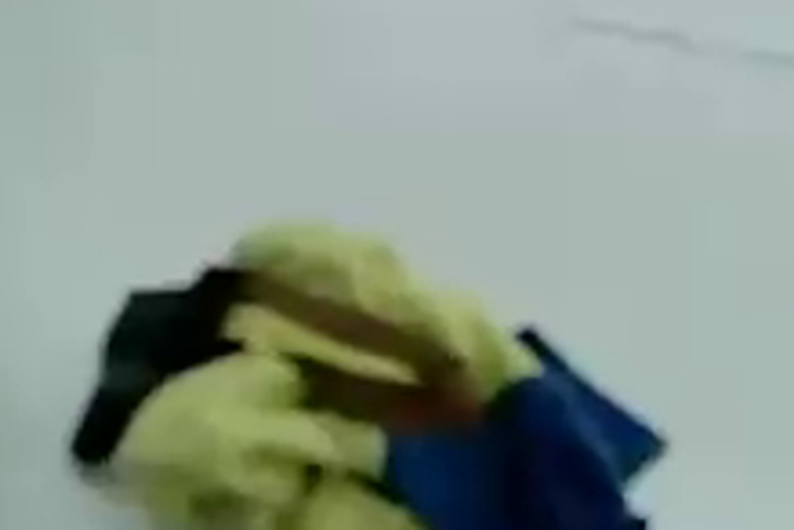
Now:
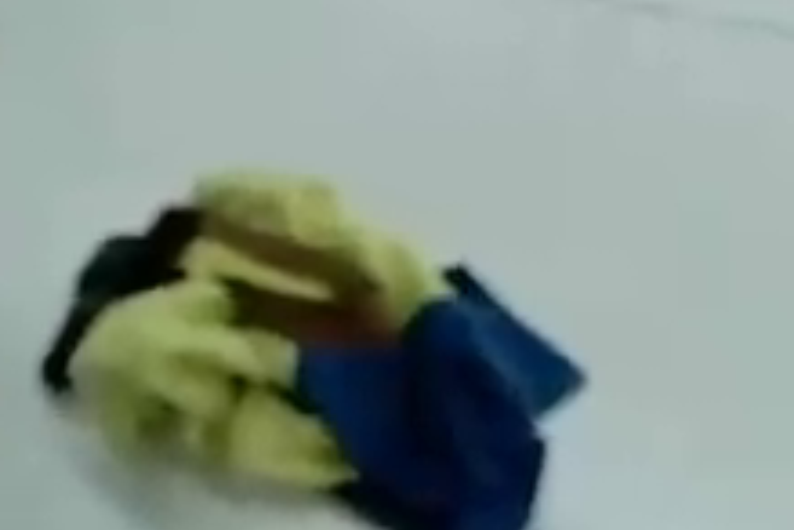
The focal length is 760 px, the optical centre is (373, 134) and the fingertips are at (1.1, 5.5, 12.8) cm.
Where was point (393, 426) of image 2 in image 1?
[488, 512]
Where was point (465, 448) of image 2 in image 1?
out of view
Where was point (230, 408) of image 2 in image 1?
[303, 497]
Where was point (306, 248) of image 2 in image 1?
[377, 320]
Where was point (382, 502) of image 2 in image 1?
out of view
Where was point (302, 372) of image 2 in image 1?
[391, 461]
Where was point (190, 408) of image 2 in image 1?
[259, 497]
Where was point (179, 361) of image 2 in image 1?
[256, 455]
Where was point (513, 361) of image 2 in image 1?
[599, 433]
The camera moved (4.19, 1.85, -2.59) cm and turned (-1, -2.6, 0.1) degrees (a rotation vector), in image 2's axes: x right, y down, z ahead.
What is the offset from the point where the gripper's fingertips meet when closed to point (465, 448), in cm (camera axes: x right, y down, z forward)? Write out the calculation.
Same point in image 1: out of view, so can't triangulate
Depth by eye ≈ 24.2 cm
Right of the camera ≈ 3.2 cm
Down from the camera ≈ 10.7 cm
Offset = (right, down, depth) − fingertips = (3.2, 10.7, 24.2) − (1.1, 5.5, 12.8) = (2.1, 5.2, 11.4) cm
Between the fingers? no
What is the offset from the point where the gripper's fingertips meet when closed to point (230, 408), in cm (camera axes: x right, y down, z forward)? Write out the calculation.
Same point in image 1: (303, 497)
Lens distortion: noticeable, but triangulation still works here
With the camera's turn undone = (303, 497) rotated by (1, 2.6, -0.1) degrees = (339, 480)
Disparity in x = 339 − 230 = 109 px
Pixels from centre = 339 − 373 = -34 px
Depth = (focal length × move right − pixels from centre × move ahead) ÷ disparity = (760 × 4.19 − (-34) × (-2.59)) ÷ 109 = (3184.4 − 88.06) ÷ 109 = 3096.34 ÷ 109 = 28.4 cm
Right of the camera ≈ -5.6 cm
Down from the camera ≈ 10.8 cm
Offset = (right, down, depth) − fingertips = (-5.6, 10.8, 28.4) − (1.1, 5.5, 12.8) = (-6.7, 5.3, 15.6) cm
Between the fingers? no
